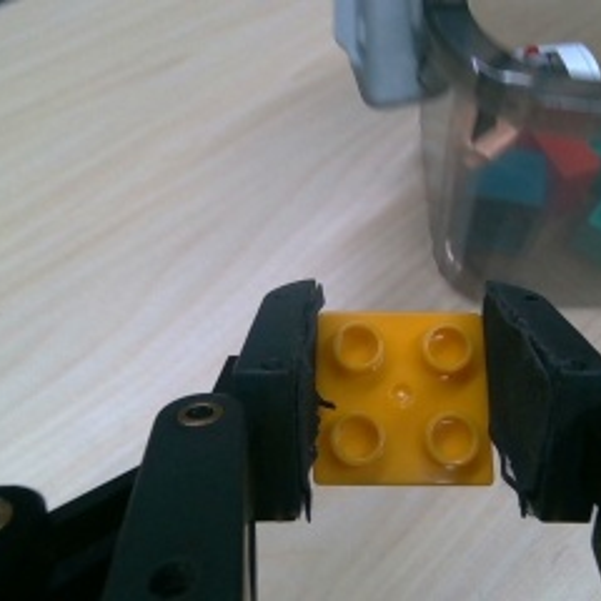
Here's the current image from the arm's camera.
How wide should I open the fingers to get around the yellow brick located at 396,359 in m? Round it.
0.03 m
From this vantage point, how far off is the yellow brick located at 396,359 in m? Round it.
0.10 m
